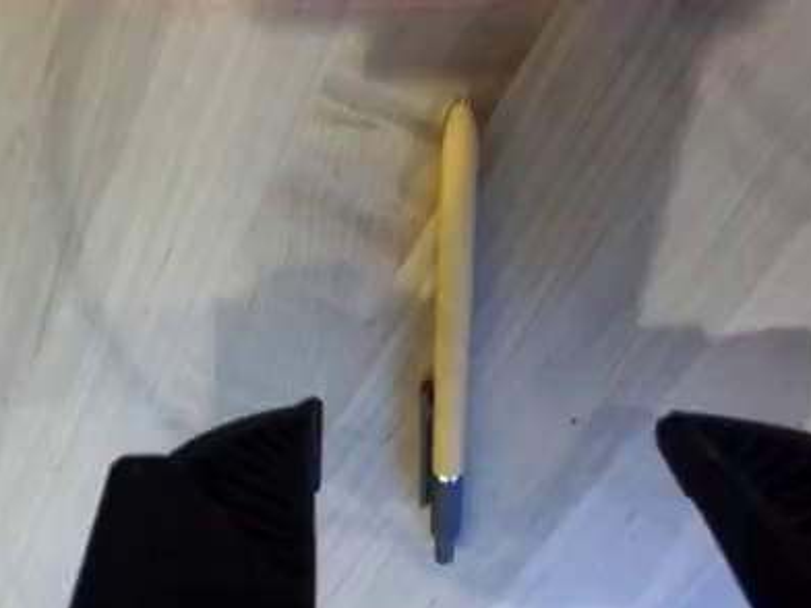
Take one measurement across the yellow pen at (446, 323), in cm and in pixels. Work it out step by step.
Actual span: about 14.7 cm
Opposite edges: (436, 561), (457, 102)
Apparent span = sqrt((457 - 436)^2 + (561 - 102)^2) = 459 px
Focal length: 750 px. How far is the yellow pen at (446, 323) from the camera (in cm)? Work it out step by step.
Distance from the camera = focal length * actual span / apparent span = 750 * 14.7 / 459 = 24.0 cm
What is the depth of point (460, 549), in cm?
26.3
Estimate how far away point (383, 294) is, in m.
0.23
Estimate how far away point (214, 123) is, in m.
0.22
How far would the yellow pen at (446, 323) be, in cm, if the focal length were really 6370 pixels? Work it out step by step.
Distance from the camera = focal length * actual span / apparent span = 6370 * 14.7 / 459 = 204.0 cm
